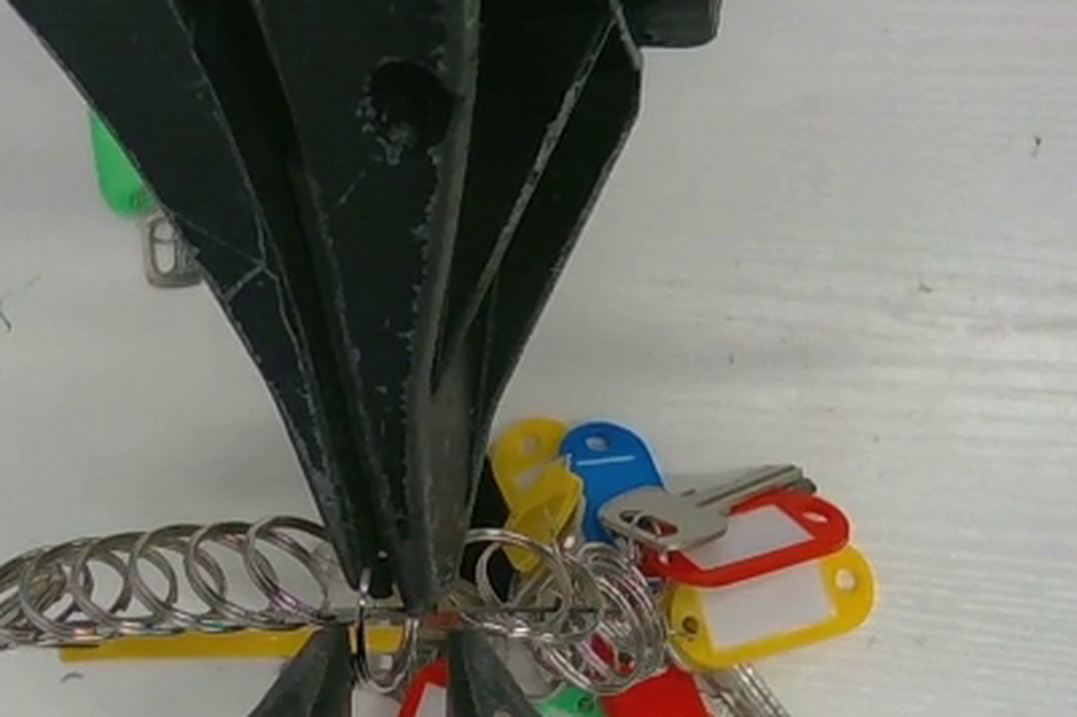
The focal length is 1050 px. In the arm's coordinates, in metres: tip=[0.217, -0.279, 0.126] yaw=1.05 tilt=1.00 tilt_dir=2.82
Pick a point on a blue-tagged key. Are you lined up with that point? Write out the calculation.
Blue-tagged key: pixel (605, 455)
Spot straight below the gripper: (530, 631)
Error right in the image ≈ 0.020 m
Error up in the image ≈ 0.040 m
Image right, in the arm's axes = (cos(yaw), sin(yaw)) = (cos(1.05), sin(1.05)) = (0.498, 0.867)
Image up, in the arm's axes = (-sin(yaw), cos(yaw)) = (-0.867, 0.498)
Move = error right · image right + error up · image up = 0.020 · (0.498, 0.867) + 0.040 · (-0.867, 0.498) = (-0.025, 0.037) m
Target = tip + move = (0.217, -0.279) + (-0.025, 0.037) = (0.192, -0.242) m
Length of the move = √((-0.025)² + 0.037²) = 0.045 m
Lined up (within 0.02 m)? 0.045 ≥ 0.02, so no
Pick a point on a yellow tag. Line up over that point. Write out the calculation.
Yellow tag: pixel (809, 602)
Spot straight below the gripper: (530, 631)
Error right in the image ≈ 0.063 m
Error up in the image ≈ 0.006 m
Image right, in the arm's axes = (cos(yaw), sin(yaw)) = (cos(1.05), sin(1.05)) = (0.498, 0.867)
Image up, in the arm's axes = (-sin(yaw), cos(yaw)) = (-0.867, 0.498)
Move = error right · image right + error up · image up = 0.063 · (0.498, 0.867) + 0.006 · (-0.867, 0.498) = (0.026, 0.058) m
Target = tip + move = (0.217, -0.279) + (0.026, 0.058) = (0.243, -0.221) m
Length of the move = √(0.026² + 0.058²) = 0.064 m
Lined up already (within 0.02 m)? 0.064 ≥ 0.02, so no
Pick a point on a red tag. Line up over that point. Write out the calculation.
Red tag: pixel (780, 530)
Spot straight below the gripper: (530, 631)
Error right in the image ≈ 0.057 m
Error up in the image ≈ 0.023 m
Image right, in the arm's axes = (cos(yaw), sin(yaw)) = (cos(1.05), sin(1.05)) = (0.498, 0.867)
Image up, in the arm's axes = (-sin(yaw), cos(yaw)) = (-0.867, 0.498)
Move = error right · image right + error up · image up = 0.057 · (0.498, 0.867) + 0.023 · (-0.867, 0.498) = (0.008, 0.061) m
Target = tip + move = (0.217, -0.279) + (0.008, 0.061) = (0.225, -0.218) m
Length of the move = √(0.008² + 0.061²) = 0.062 m
Lined up already (within 0.02 m)? 0.062 ≥ 0.02, so no
